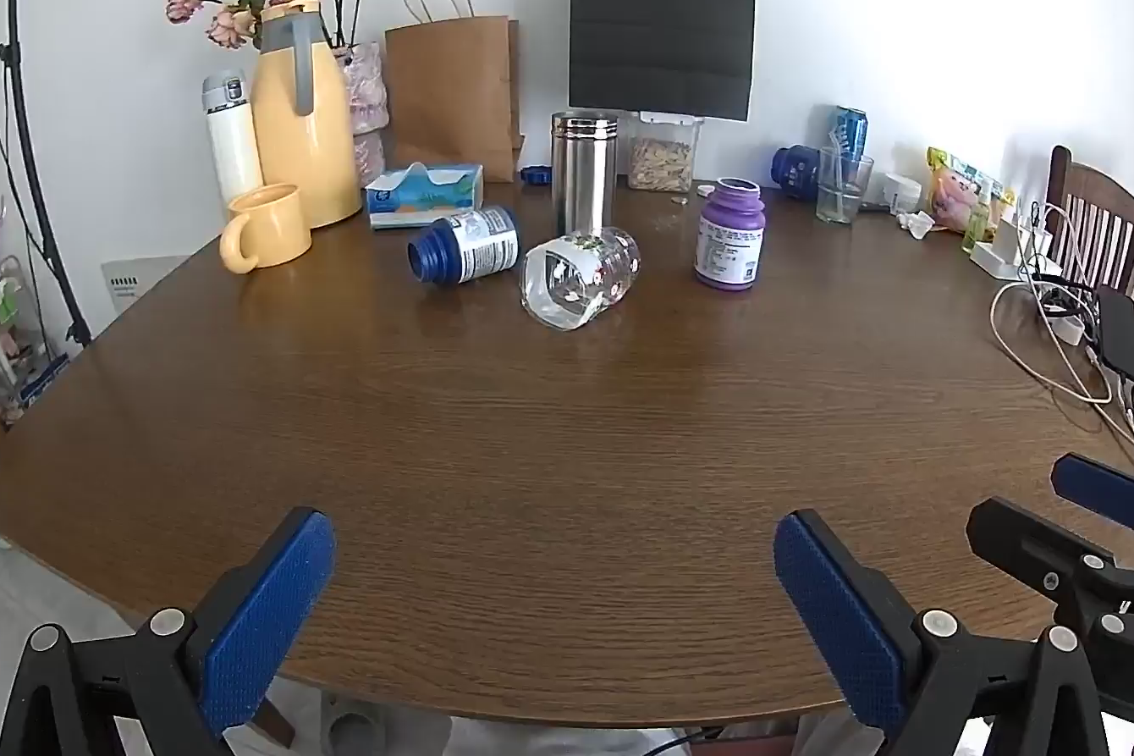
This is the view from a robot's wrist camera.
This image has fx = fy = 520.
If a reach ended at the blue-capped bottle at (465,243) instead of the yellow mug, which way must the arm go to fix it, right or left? left
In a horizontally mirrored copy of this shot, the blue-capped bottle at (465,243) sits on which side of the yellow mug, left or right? left
